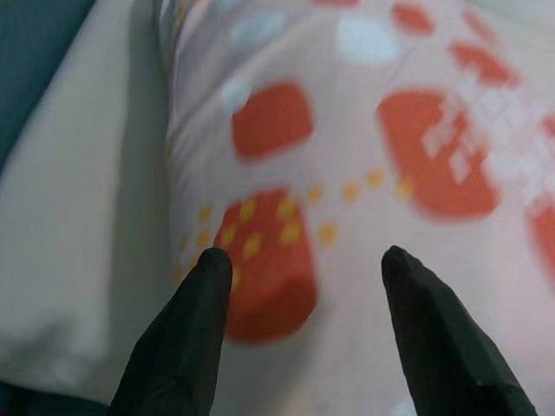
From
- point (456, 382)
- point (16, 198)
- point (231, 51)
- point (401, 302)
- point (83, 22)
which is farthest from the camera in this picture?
point (83, 22)

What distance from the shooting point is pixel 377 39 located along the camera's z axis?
0.717ft

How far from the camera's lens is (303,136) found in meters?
0.175

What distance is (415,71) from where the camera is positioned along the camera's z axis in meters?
0.205

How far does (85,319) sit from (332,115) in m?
0.225

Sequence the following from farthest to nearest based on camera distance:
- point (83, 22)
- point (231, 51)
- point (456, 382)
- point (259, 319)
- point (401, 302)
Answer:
point (83, 22), point (231, 51), point (259, 319), point (401, 302), point (456, 382)

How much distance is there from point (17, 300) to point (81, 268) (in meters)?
0.047

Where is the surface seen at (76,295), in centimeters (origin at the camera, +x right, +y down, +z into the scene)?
(-15.0, 6.6, 26.0)

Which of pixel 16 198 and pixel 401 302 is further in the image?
pixel 16 198

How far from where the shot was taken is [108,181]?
30.0 cm

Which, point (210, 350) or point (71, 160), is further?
point (71, 160)

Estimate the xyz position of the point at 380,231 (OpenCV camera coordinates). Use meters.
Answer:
(0.042, 0.010, 0.149)

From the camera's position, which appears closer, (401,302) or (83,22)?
(401,302)

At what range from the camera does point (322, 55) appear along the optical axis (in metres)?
0.207

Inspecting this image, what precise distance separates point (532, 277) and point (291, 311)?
0.104 metres

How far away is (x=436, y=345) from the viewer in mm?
74

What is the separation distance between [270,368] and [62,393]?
206 millimetres

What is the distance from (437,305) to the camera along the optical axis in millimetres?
78

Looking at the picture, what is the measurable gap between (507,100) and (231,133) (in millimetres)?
164

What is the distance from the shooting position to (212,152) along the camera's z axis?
193 mm

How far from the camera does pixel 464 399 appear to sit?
65 mm

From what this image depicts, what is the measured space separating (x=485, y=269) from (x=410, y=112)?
86mm

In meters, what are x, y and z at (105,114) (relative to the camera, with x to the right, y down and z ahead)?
(-0.165, -0.087, 0.333)
